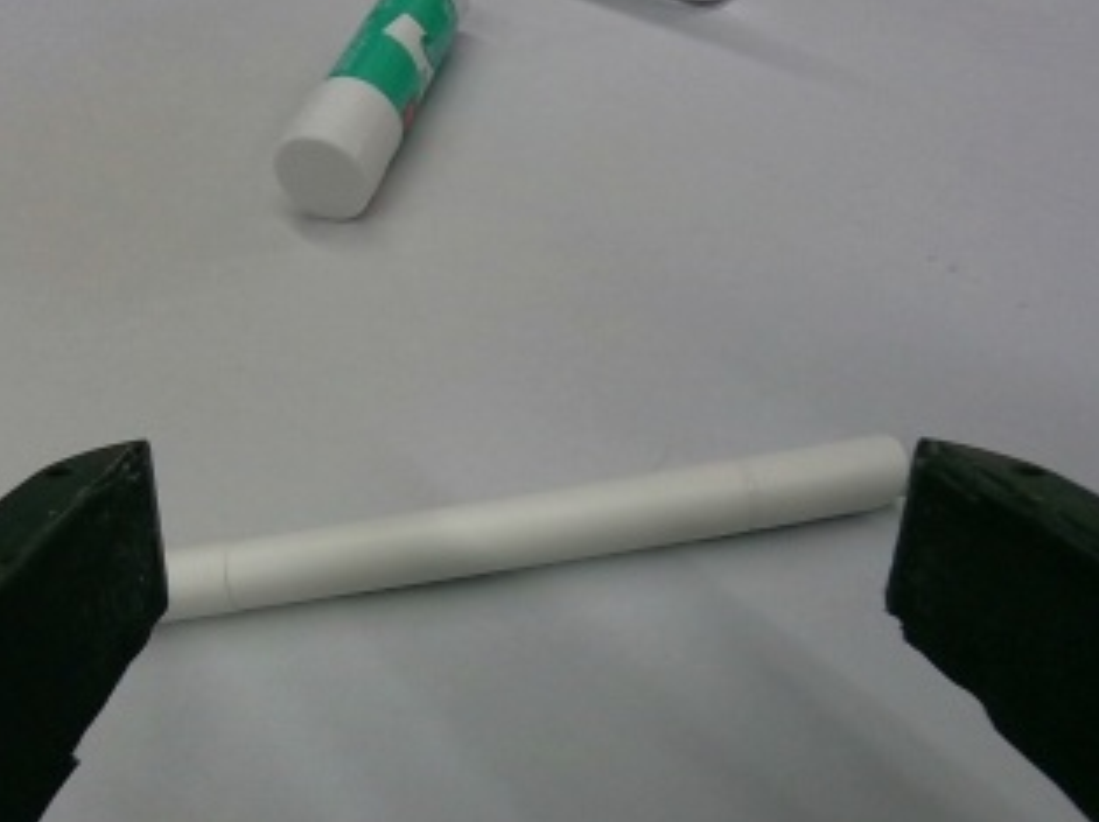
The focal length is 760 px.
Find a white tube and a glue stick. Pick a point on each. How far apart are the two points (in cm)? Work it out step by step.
White tube: pixel (845, 477), depth ≈ 13.8 cm
Glue stick: pixel (337, 145), depth ≈ 19.0 cm
Gap across the image ≈ 12.7 cm
Depth gap = 19.0 - 13.8 = 5.2 cm
Total distance = √(gap across the image² + depth gap²) = √(12.7² + 5.2²) = 13.7 cm
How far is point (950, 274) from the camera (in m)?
0.165
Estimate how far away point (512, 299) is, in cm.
17.6
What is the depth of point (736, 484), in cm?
13.8
